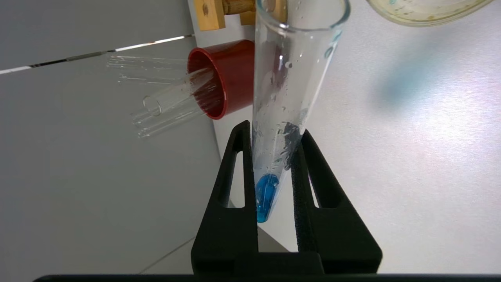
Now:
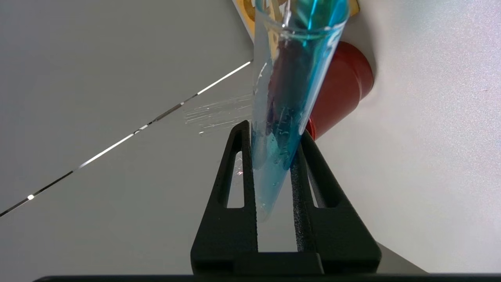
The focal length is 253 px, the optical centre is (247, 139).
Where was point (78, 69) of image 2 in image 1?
out of view
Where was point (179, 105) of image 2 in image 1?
[98, 53]
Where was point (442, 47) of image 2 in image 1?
[328, 66]
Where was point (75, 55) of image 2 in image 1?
out of view
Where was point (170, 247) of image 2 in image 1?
[48, 201]
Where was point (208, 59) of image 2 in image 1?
[142, 18]
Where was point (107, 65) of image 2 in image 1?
out of view
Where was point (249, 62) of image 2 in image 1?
[182, 36]
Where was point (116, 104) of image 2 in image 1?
[17, 25]
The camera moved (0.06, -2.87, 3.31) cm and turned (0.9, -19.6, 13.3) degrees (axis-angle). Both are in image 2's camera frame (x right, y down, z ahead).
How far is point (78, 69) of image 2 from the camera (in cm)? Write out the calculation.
In image 1: out of view, so can't triangulate
Depth by eye ≈ 33.7 cm
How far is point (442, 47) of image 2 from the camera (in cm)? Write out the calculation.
In image 1: (328, 66)
Lens distortion: small
With the camera's turn undone = (328, 66) rotated by (-0.9, 19.6, -13.3) degrees = (414, 27)
Shift in x = 414 - 442 = -28 px
Pixels from centre = 414 - 247 = 167 px
Depth = (focal length * move right - pixels from centre * move ahead) / shift = (253 * 0.06 - 167 * 3.31) / (-28) = (15.18 - 552.77) / (-28) = -537.59 / (-28) = 19.2 cm
